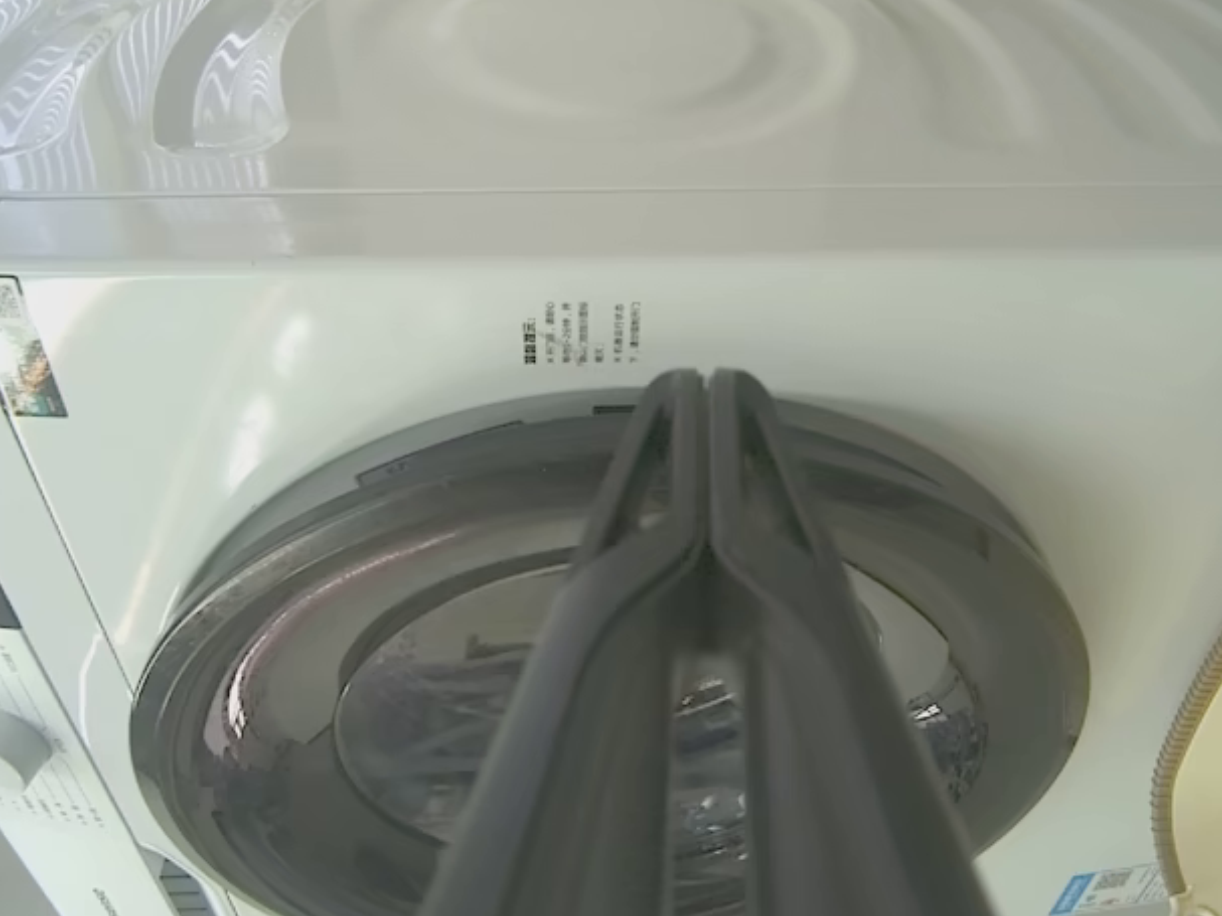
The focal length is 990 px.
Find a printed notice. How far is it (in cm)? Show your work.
Location: (576, 333)
Endpoints: (520, 334), (643, 334)
Size in the image = 643 - 520 = 123 px
Actual size ~ 4.9 cm
Distance = focal length * actual size / size in the image = 990 * 4.9 / 123 = 39.4 cm
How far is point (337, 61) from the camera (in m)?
0.54
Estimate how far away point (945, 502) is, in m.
0.42
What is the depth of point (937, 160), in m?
0.47
